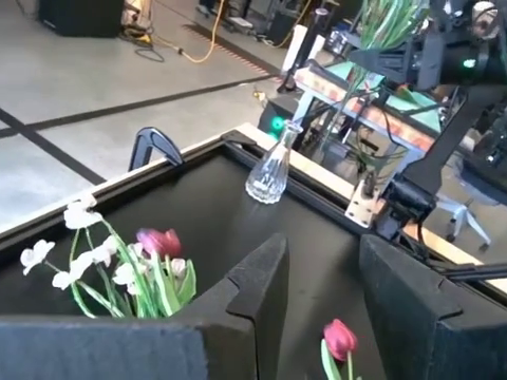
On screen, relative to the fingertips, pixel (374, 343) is lower.
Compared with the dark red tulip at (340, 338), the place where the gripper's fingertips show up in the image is higher.
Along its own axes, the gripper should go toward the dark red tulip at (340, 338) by 41 mm right and 246 mm down.
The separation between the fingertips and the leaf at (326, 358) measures 315 mm.
